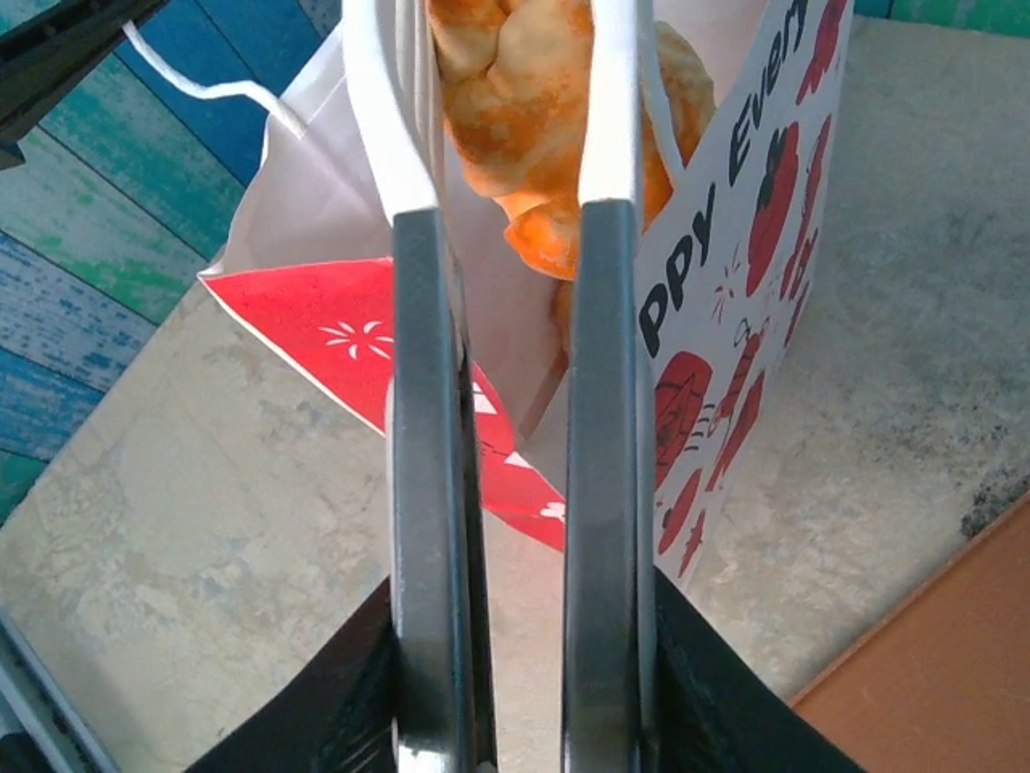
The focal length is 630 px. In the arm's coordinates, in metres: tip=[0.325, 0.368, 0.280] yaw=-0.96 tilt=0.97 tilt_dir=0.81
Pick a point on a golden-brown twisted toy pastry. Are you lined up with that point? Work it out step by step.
Golden-brown twisted toy pastry: pixel (531, 97)
Where the gripper would land if lowered vertically: (524, 597)
Error right in the image ≈ 0.006 m
Error up in the image ≈ 0.090 m
Image right, in the arm's axes = (cos(yaw), sin(yaw)) = (cos(-0.96), sin(-0.96)) = (0.574, -0.819)
Image up, in the arm's axes = (-sin(yaw), cos(yaw)) = (0.819, 0.574)
Move = error right · image right + error up · image up = 0.006 · (0.574, -0.819) + 0.090 · (0.819, 0.574) = (0.077, 0.047) m
Goal = tip + move = (0.325, 0.368) + (0.077, 0.047) = (0.402, 0.415) m
Distance to move = √(0.077² + 0.047²) = 0.090 m
Lined up (within 0.02 m)? 0.090 ≥ 0.02, so no
